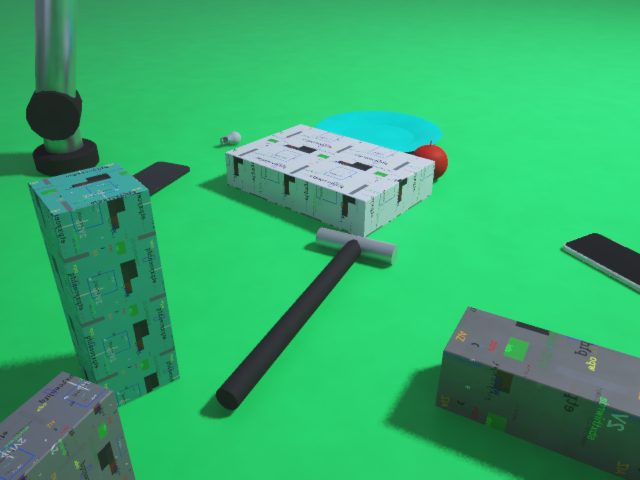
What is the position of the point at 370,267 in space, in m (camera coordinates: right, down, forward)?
(0.066, 0.036, 0.739)

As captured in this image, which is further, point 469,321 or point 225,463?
point 469,321

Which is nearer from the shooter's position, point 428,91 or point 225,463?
point 225,463

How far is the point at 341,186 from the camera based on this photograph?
2.674 feet

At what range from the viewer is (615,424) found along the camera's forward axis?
0.44m

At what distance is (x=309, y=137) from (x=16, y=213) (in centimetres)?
48.7

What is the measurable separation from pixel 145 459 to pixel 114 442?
0.16 m

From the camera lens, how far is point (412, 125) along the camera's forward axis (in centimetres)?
120.3

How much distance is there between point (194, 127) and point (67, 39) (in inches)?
13.58

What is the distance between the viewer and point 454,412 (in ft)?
1.71

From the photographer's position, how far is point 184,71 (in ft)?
5.42

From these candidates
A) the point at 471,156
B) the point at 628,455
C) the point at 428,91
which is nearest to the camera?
the point at 628,455

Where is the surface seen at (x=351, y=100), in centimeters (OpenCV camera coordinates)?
(7.8, -34.6, 139.8)

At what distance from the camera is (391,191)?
2.691ft

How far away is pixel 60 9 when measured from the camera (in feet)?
2.92

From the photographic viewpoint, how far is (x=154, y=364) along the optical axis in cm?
53.5

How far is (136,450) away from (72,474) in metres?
0.19
